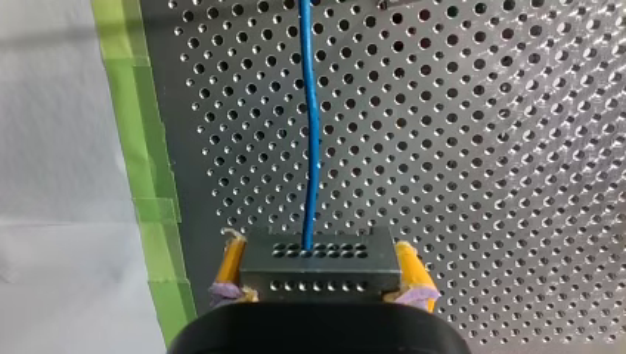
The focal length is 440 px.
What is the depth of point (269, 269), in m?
0.11
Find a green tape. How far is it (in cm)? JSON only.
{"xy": [136, 130], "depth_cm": 39.2}
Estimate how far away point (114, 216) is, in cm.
43.2
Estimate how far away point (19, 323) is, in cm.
51.1
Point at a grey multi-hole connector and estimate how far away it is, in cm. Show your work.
Pixel: (346, 270)
Opposite edges: (241, 266), (397, 264)
Span in the image = sqrt((397 - 241)^2 + (266 - 264)^2) = 156 px
Physical span ≈ 4.0 cm
Distance from the camera = focal length * physical span / span in the image = 440 * 4.0 / 156 = 11.3 cm
